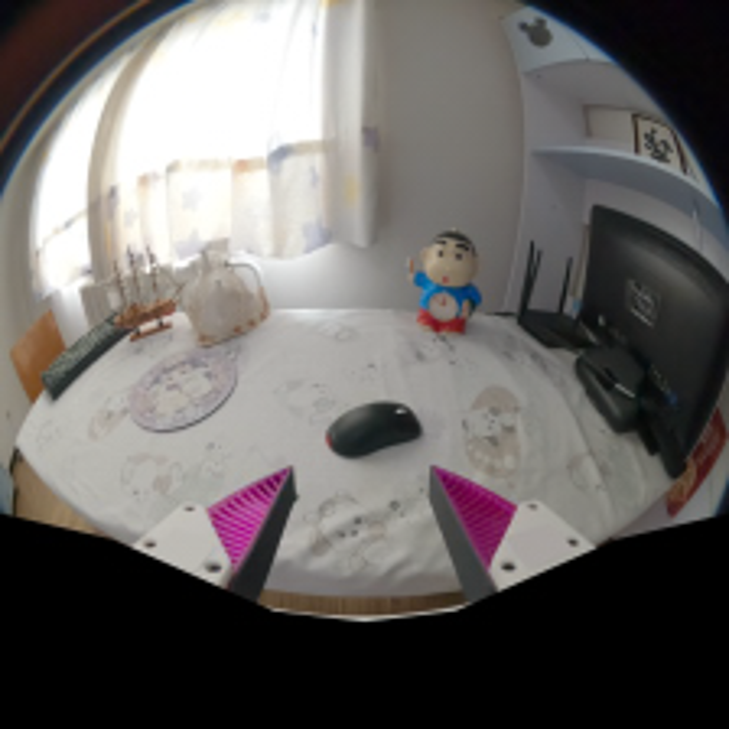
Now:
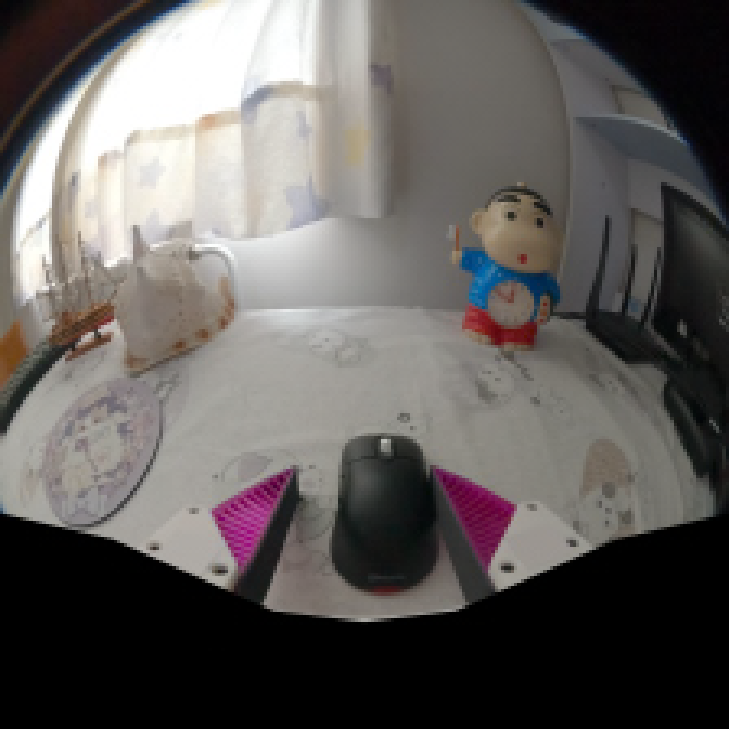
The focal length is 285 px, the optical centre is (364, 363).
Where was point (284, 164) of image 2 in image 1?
[301, 208]
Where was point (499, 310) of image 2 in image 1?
[436, 310]
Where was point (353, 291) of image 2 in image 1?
[348, 297]
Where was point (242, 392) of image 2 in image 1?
[284, 354]
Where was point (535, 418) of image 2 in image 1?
[448, 370]
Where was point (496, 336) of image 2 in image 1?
[435, 326]
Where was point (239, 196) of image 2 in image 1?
[267, 227]
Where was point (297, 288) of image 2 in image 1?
[307, 293]
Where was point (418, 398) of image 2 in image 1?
[380, 358]
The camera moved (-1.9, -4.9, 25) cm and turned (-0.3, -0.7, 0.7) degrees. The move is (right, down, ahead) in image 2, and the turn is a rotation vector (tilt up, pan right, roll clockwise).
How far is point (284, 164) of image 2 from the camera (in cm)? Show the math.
In image 1: (301, 208)
Lens distortion: too large to triangulate
Depth ≈ 40.3 cm
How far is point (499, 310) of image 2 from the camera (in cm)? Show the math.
In image 1: (436, 310)
Lens distortion: too large to triangulate
Depth ≈ 34.4 cm
